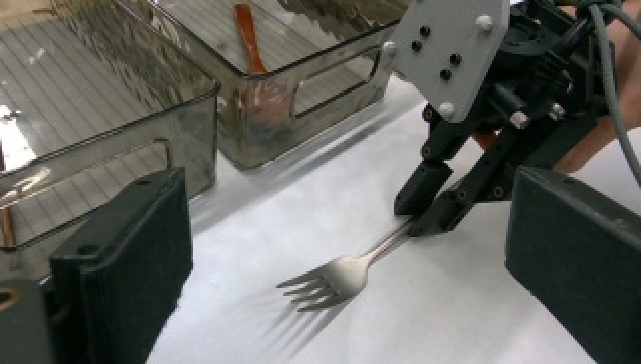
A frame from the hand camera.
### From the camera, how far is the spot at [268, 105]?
Close to 25.3 centimeters.

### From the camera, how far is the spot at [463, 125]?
Close to 23.6 centimeters.

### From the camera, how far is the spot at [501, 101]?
Close to 20.0 centimeters.

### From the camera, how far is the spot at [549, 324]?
Close to 24.9 centimeters.

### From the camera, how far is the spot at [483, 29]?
Close to 17.2 centimeters.

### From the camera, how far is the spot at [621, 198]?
Close to 33.0 centimeters.

